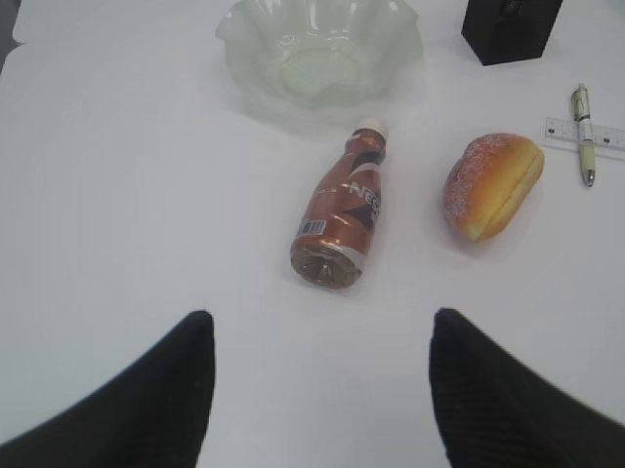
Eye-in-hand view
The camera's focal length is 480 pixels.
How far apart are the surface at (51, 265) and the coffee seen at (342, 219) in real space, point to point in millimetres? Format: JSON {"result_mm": 246}
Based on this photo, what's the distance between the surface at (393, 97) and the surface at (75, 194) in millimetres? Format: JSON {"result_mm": 335}
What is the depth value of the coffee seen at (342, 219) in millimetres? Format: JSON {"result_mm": 352}
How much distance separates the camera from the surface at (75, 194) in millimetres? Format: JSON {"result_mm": 449}
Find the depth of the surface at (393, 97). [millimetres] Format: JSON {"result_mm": 525}
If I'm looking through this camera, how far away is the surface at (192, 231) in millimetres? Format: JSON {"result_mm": 420}
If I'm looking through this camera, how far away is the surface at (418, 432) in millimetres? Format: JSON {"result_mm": 316}
